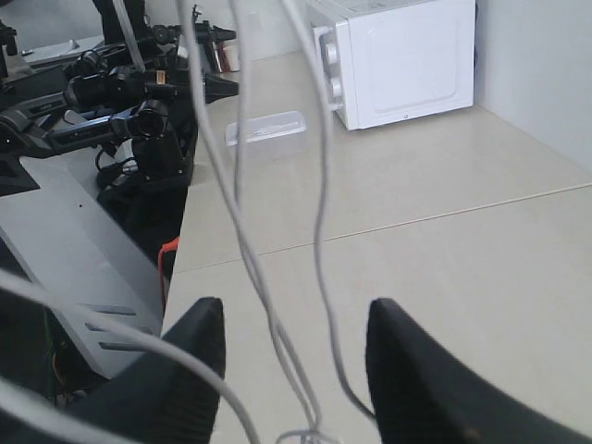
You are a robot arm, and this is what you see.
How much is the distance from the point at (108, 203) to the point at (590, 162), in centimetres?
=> Approx. 106.9 cm
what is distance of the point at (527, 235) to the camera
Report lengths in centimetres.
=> Approx. 64.8 cm
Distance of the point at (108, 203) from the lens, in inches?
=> Approx. 47.3 in
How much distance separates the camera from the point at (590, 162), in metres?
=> Approx. 0.740 m
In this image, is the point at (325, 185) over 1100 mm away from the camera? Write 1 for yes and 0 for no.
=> 0
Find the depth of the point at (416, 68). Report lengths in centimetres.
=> Approx. 98.2 cm
